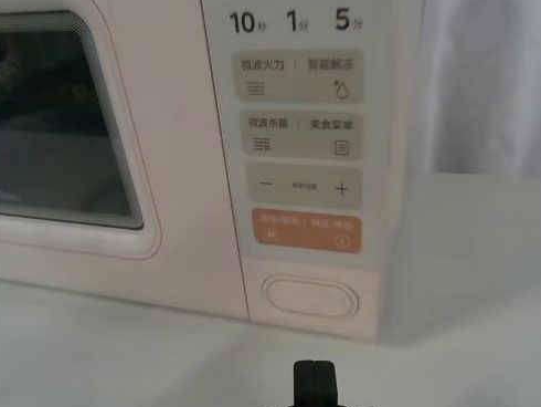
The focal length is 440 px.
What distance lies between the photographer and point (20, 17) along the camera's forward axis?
0.22m

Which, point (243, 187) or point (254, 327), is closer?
point (243, 187)

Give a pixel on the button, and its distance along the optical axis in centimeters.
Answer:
[311, 298], 25.2 centimeters

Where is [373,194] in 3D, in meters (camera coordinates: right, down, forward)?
(0.050, -0.004, 0.209)

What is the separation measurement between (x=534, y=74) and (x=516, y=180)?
0.404ft

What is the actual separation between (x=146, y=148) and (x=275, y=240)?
0.280 feet

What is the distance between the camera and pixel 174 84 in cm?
21.3

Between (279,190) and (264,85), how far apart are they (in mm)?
53

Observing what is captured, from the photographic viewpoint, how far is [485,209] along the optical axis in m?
0.40

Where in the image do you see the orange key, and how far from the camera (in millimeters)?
(309, 231), 229 millimeters

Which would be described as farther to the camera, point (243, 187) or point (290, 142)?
point (243, 187)

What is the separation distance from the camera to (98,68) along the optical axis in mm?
225

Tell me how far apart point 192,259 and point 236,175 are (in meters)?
0.07

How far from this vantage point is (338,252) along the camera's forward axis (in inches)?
9.10

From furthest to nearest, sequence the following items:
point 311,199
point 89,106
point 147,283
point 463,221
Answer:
1. point 463,221
2. point 147,283
3. point 89,106
4. point 311,199

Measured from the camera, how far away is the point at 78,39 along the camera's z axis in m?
0.22

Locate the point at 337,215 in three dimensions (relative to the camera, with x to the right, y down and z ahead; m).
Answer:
(0.034, 0.006, 0.219)

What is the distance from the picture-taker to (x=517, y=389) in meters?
0.23

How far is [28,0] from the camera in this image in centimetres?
21.6
